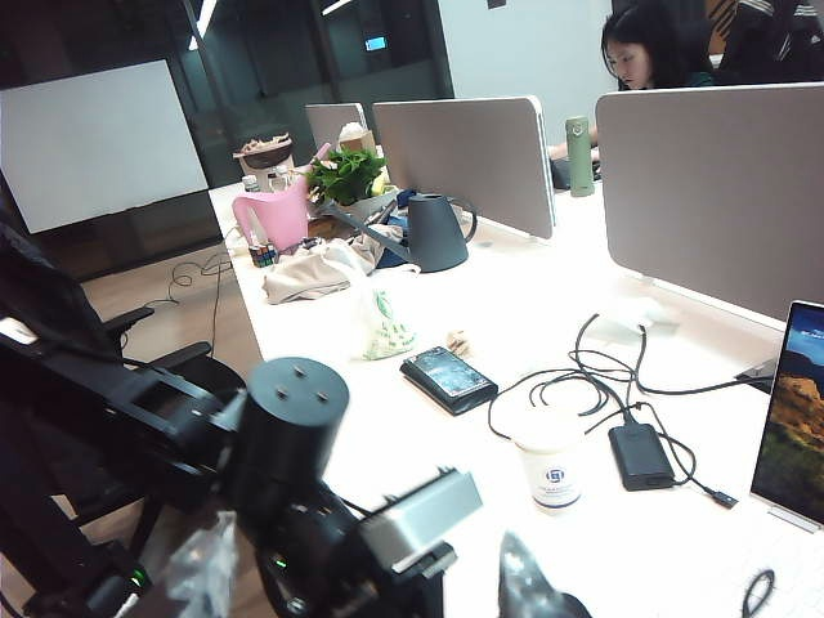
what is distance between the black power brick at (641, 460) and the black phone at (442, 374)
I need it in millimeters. Approx. 339mm
